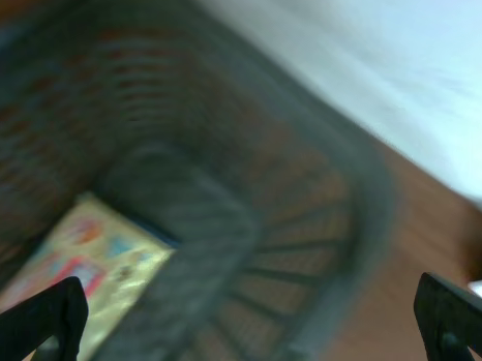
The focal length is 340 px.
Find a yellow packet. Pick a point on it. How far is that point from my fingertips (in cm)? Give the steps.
Where the fingertips would meet: at (249, 294), depth ~ 9.5 cm
Yellow packet: at (99, 248), depth ~ 40.4 cm
Ahead = object depth - fingertip depth = 40.4 - 9.5 = 30.9 cm
Right of the fingertips ~ -18.4 cm
Down from the fingertips ~ 5.5 cm
Distance = sqrt(ahead**2 + right**2 + down**2) = sqrt(30.9**2 + (-18.4)**2 + 5.5**2) = 36.4 cm
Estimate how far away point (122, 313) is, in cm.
39.5
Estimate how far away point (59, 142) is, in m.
0.335
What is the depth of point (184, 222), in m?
0.457
